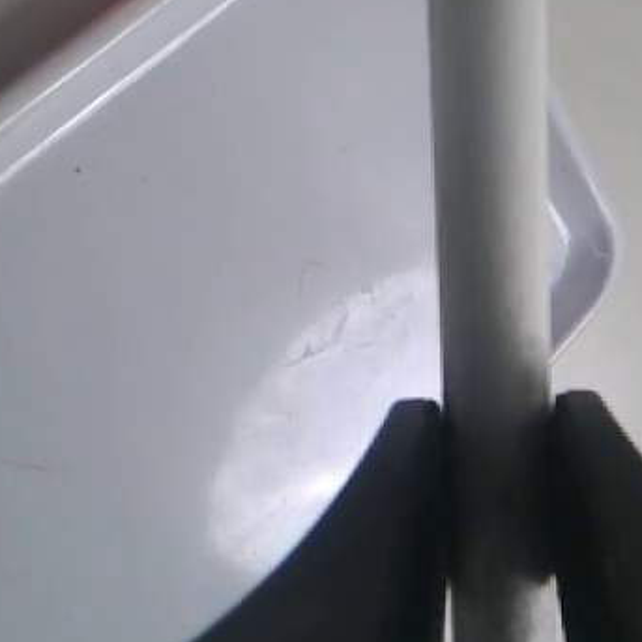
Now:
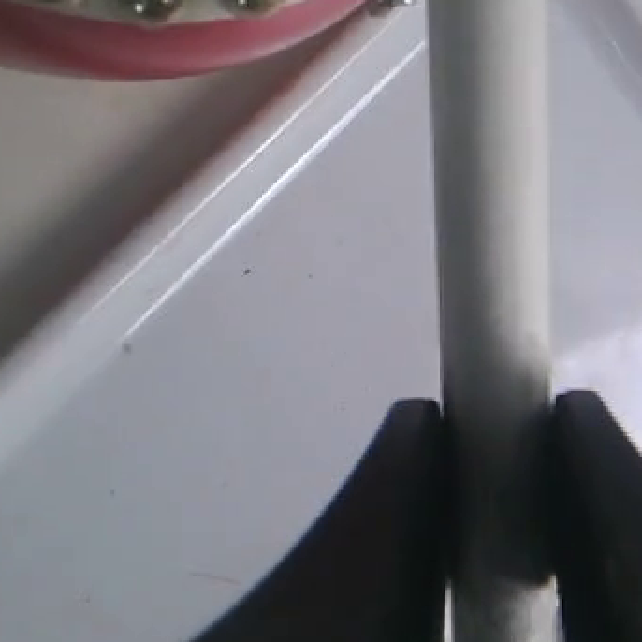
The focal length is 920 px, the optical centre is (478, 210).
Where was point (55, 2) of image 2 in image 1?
out of view
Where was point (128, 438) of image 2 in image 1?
out of view
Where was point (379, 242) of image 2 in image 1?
[213, 155]
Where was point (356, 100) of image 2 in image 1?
[201, 13]
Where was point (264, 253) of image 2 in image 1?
[97, 155]
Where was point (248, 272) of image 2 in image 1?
[78, 172]
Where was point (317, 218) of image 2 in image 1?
[153, 125]
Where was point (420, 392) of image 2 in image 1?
[243, 301]
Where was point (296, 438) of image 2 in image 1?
[117, 338]
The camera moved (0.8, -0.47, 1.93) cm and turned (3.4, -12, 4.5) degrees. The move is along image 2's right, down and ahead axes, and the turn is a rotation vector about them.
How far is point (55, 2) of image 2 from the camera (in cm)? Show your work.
Same point in image 1: out of view, so can't triangulate
Estimated depth ~ 11.8 cm
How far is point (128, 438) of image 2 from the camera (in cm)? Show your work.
Same point in image 1: out of view, so can't triangulate
Estimated depth ~ 22.3 cm
